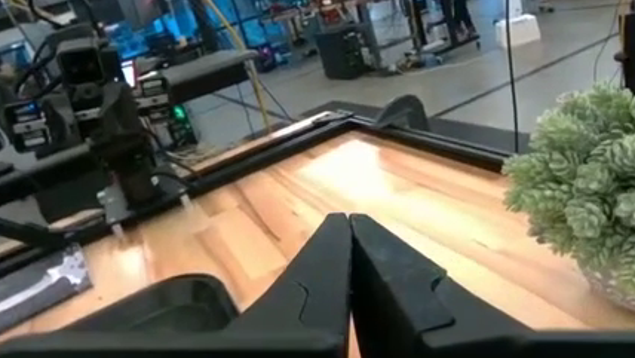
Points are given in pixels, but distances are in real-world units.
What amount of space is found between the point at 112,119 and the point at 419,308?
53.2 cm

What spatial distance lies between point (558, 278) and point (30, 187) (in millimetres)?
1071

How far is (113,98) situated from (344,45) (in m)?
4.617

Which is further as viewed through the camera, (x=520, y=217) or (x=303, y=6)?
(x=303, y=6)

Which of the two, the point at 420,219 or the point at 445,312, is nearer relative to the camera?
the point at 445,312

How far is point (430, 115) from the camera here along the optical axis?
340.9cm

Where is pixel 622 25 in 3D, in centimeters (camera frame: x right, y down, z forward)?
(135.8, -68.1, 210.6)

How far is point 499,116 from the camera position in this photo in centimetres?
299.2

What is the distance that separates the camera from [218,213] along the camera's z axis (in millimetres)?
672

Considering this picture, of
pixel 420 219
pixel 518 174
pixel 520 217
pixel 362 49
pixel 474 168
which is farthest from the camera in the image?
pixel 362 49

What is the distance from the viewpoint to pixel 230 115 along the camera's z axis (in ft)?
15.804

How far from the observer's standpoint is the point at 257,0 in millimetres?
5361

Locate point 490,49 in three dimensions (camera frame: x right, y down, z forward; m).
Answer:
(1.655, -1.238, 4.545)

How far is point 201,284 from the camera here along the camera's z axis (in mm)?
471

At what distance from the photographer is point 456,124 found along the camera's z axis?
3.103m

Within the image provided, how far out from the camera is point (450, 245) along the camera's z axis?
44.6cm

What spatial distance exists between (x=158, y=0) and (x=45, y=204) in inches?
20.96

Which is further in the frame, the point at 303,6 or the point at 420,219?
the point at 303,6

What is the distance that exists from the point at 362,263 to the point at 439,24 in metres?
5.048

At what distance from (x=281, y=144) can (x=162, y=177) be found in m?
0.208

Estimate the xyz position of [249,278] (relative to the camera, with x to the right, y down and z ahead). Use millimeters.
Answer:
(-69, 100, 494)

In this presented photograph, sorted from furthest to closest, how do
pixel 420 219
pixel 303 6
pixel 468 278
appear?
pixel 303 6 > pixel 420 219 > pixel 468 278

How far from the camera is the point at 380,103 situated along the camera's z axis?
3961 millimetres
